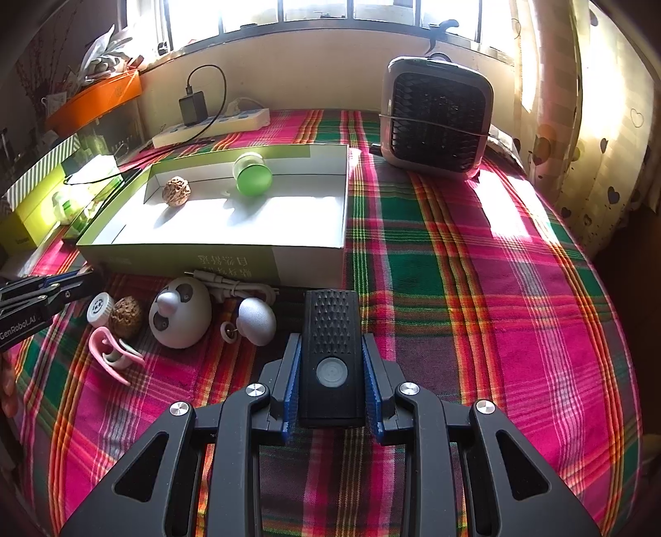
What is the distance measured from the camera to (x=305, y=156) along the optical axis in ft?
0.760

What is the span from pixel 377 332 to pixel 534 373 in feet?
0.359

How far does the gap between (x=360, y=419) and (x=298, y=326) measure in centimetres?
6.6

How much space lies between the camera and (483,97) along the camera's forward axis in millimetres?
163

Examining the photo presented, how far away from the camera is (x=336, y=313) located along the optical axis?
0.384ft

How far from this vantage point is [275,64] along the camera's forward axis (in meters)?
0.386

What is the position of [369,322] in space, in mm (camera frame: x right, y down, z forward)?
(24, 26, 142)

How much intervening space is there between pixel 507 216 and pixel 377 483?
261 millimetres

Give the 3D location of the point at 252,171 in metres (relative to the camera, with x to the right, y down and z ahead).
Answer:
(-0.067, -0.093, 0.204)

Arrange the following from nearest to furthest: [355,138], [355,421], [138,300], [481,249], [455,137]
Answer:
1. [355,421]
2. [138,300]
3. [481,249]
4. [455,137]
5. [355,138]

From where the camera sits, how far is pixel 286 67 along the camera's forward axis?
1.285ft

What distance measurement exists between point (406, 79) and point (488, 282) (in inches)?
7.88

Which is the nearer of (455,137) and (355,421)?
(355,421)

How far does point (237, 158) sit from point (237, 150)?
23mm

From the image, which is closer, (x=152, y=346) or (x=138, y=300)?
(x=152, y=346)

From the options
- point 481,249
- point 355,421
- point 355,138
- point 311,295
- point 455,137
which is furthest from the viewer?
point 355,138

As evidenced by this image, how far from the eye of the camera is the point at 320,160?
233 mm

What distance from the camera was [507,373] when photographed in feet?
0.379

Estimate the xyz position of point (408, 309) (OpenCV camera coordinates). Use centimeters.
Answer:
(4.8, 1.9, 14.7)

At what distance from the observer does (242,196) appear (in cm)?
22.7

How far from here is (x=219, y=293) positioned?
0.147 m

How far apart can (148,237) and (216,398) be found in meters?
0.172

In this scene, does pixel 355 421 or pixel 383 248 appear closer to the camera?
pixel 355 421
